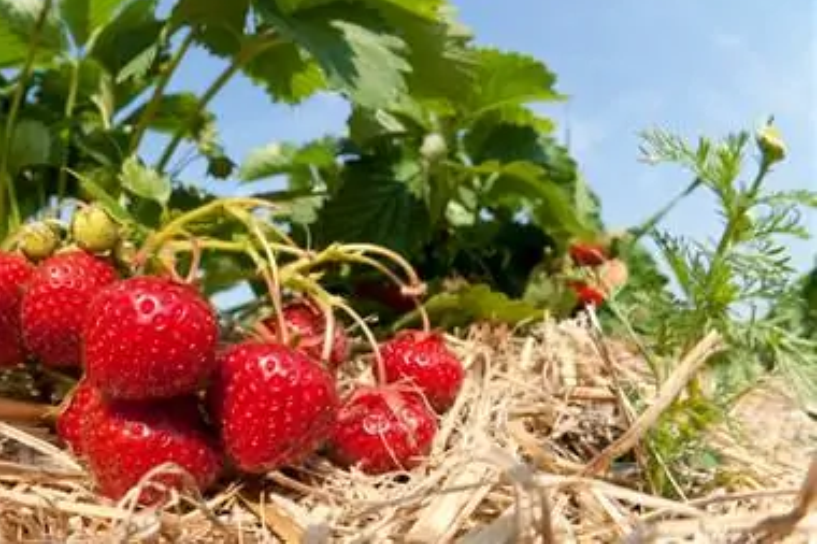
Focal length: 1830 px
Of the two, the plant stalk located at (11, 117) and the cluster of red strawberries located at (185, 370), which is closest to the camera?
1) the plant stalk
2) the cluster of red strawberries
2

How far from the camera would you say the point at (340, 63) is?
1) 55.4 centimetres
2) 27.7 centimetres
1

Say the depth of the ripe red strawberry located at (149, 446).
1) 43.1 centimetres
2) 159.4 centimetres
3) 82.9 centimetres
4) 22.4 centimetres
1

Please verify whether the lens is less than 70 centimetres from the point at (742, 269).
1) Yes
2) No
1

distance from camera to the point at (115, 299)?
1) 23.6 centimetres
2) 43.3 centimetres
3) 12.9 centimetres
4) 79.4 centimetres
2

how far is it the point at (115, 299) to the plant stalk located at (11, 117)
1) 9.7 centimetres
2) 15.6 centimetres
2

